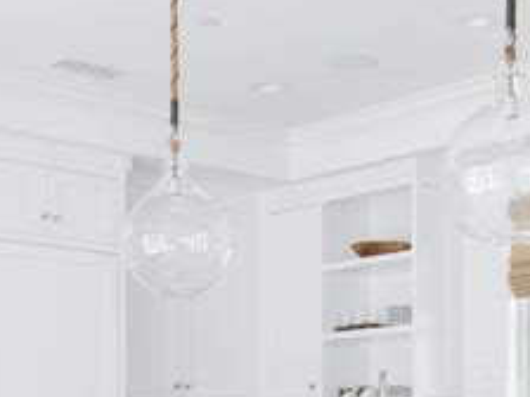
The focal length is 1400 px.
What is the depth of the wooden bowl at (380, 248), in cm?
738.5
